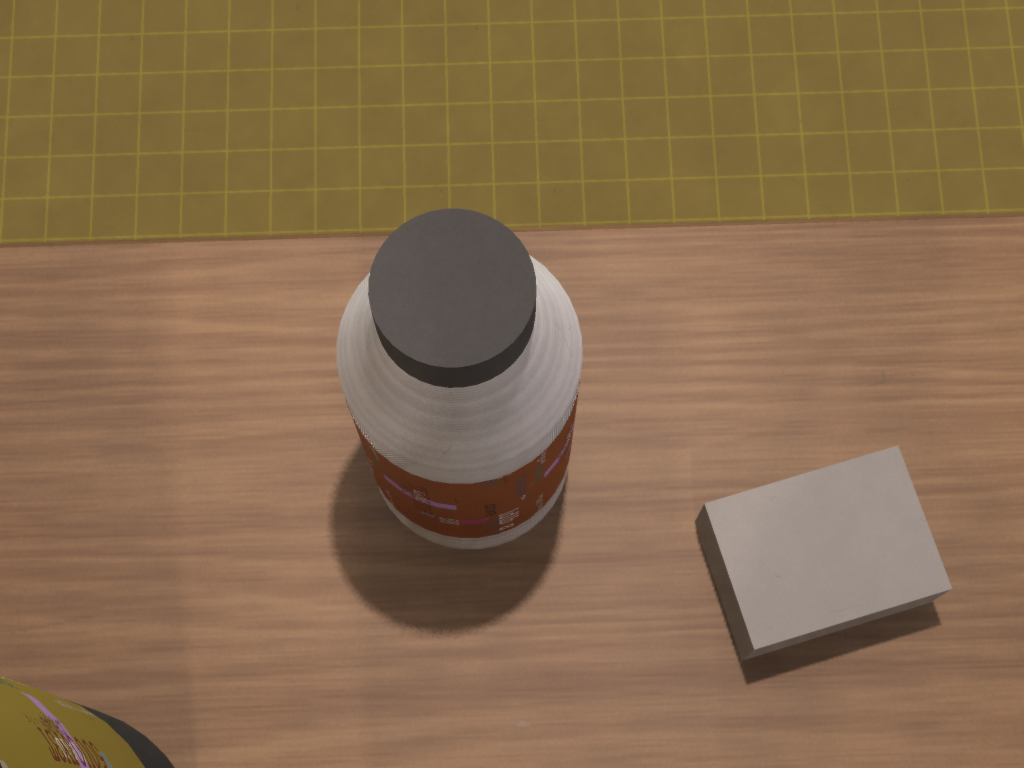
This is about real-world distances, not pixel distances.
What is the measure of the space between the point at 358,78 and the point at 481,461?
102.1cm

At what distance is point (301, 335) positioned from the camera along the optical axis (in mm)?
421

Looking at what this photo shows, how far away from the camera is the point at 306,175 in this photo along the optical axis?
4.203 ft

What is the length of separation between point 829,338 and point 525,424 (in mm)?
130

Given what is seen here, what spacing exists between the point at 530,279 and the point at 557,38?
105.1 cm

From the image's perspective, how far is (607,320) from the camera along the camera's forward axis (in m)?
0.422

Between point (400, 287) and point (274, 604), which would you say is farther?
point (274, 604)

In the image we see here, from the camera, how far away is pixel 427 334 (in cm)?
29.1

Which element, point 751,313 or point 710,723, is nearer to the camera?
point 710,723

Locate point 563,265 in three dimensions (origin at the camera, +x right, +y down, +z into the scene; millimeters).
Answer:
(13, -31, 426)

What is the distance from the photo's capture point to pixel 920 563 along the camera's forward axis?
382 mm

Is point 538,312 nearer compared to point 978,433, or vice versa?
point 538,312

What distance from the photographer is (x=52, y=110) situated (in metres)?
1.297

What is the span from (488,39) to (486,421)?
1038 mm

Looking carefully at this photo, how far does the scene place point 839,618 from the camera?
0.379 m

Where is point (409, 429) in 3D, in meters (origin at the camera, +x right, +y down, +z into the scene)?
(-0.020, 0.009, 0.317)

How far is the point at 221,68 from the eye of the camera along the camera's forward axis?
130.6cm
